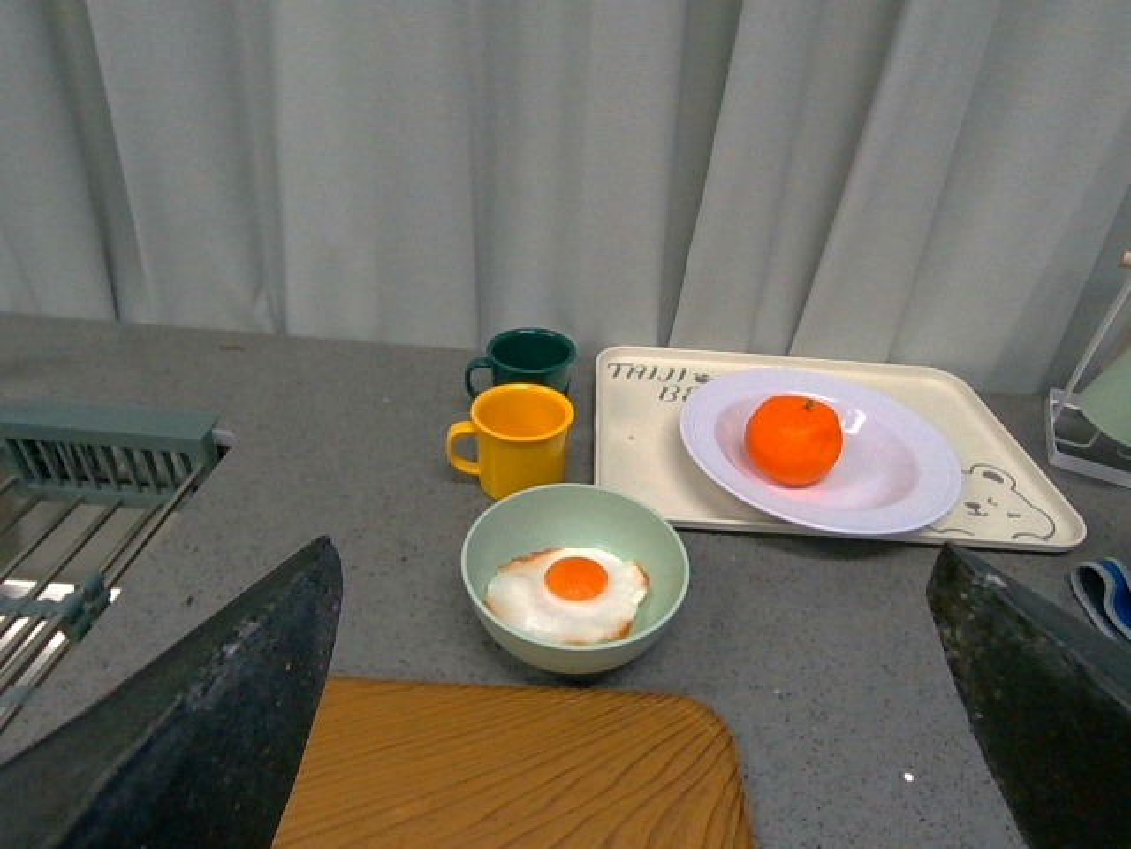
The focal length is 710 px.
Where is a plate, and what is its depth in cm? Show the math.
Location: (893, 481)
Opposite edges: (682, 410), (958, 493)
Span in the image = sqrt((958 - 682)^2 + (493 - 410)^2) = 288 px
Physical span ≈ 22.5 cm
Distance = focal length * physical span / span in the image = 710 * 22.5 / 288 = 55.5 cm
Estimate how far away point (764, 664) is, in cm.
42.8
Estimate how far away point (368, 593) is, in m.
0.46
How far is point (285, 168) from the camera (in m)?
0.66
